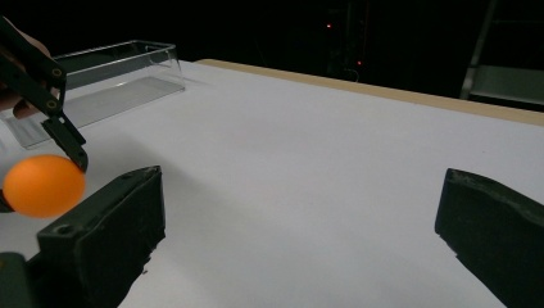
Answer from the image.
What's the distance from my viewpoint to the spot at pixel <204, 202>, in mm? Answer in a sentence.
Relative to the camera, the spot at pixel <204, 202> sits at a depth of 250 mm.

Give the pixel coordinates of the tray.
<109, 77>

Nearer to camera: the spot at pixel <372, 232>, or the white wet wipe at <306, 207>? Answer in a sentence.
I don't see the white wet wipe anywhere in the frame.

Looking at this photo, what's the depth of the spot at pixel <483, 64>, in mm? Answer in a sentence.
From the look of it, the spot at pixel <483, 64> is 1454 mm from the camera.

